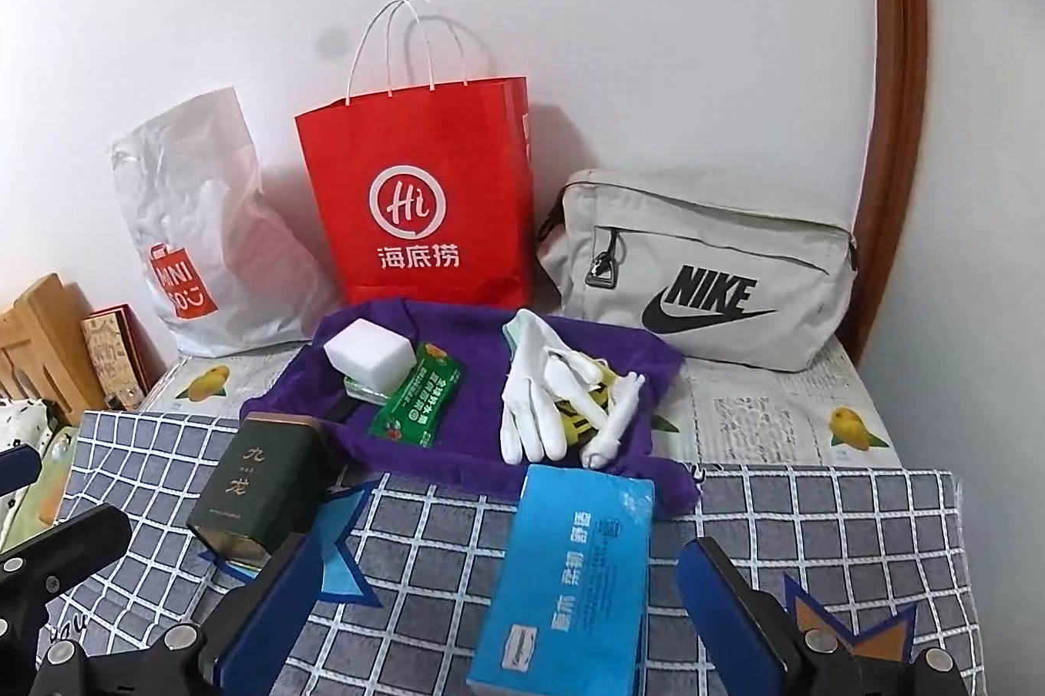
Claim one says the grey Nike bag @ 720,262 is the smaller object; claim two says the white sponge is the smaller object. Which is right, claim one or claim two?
claim two
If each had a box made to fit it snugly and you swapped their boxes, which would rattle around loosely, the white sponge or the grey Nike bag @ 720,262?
the white sponge
